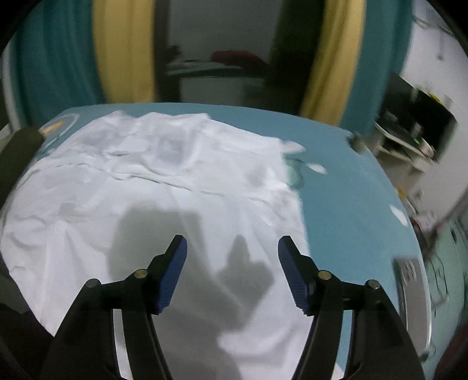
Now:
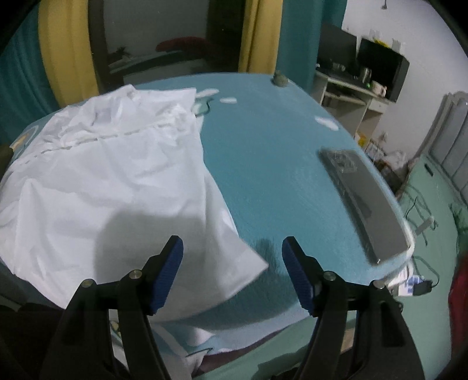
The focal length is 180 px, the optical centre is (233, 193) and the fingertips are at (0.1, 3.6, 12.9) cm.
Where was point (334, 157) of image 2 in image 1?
[404, 267]
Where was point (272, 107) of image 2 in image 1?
[358, 187]
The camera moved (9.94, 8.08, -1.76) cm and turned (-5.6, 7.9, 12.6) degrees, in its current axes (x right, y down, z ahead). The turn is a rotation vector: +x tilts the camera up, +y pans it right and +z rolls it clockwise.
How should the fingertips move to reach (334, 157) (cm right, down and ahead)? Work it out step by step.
Match in image 1: (404, 267)
Lens distortion: too large to triangulate
Estimated depth ~ 19.9 cm
Right of the camera ~ 12.8 cm
Down from the camera ~ -4.6 cm
Offset = (right, down, depth) - fingertips = (12.8, -4.6, 19.9) - (0.1, 3.6, 12.9) = (12.7, -8.2, 7.0) cm
Between the fingers? no
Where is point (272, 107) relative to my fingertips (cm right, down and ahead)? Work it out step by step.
Match in image 1: (358, 187)
Lens distortion: too large to triangulate
Estimated depth ~ 29.8 cm
Right of the camera ~ 7.2 cm
Down from the camera ~ -15.9 cm
Offset = (right, down, depth) - fingertips = (7.2, -15.9, 29.8) - (0.1, 3.6, 12.9) = (7.1, -19.5, 16.9) cm
Between the fingers? no
